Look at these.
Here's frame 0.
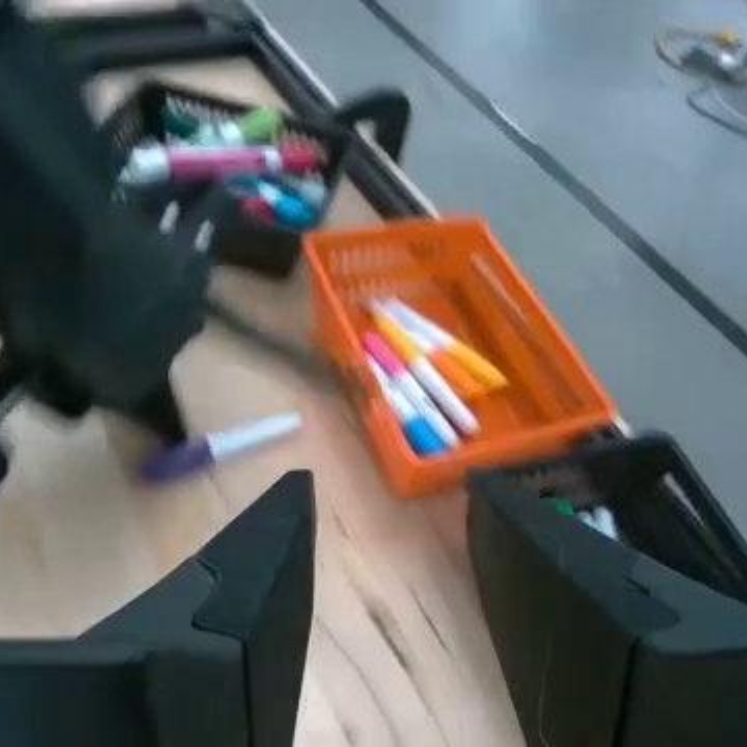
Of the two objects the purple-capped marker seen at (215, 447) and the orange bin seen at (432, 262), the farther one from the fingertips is the orange bin.
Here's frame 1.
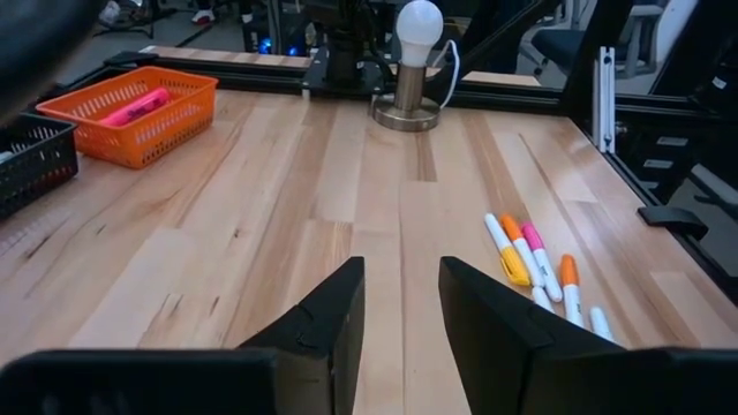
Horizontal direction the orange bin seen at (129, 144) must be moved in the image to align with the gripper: right.
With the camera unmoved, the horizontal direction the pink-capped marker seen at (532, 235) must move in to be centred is left.
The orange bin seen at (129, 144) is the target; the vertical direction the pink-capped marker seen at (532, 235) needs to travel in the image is up.
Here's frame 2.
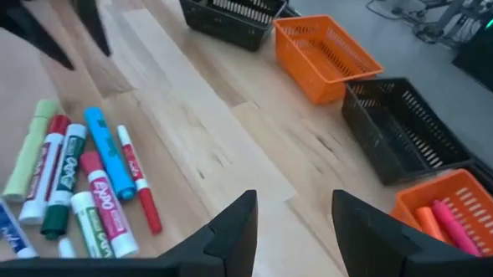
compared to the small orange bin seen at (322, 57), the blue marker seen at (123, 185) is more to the left in this shot.
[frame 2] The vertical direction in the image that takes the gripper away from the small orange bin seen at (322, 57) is down.
